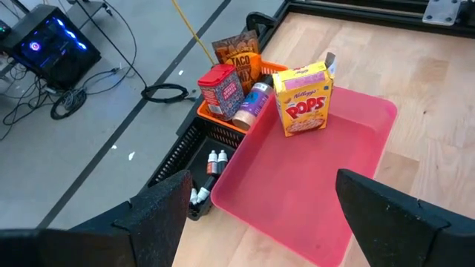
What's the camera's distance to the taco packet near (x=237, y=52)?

42.3 cm

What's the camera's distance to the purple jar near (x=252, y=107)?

42.0 cm

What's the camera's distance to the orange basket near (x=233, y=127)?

40.1 cm

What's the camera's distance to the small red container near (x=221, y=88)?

40.7 cm

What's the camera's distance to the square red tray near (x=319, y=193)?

37.3 cm

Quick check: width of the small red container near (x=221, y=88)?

7.0 cm

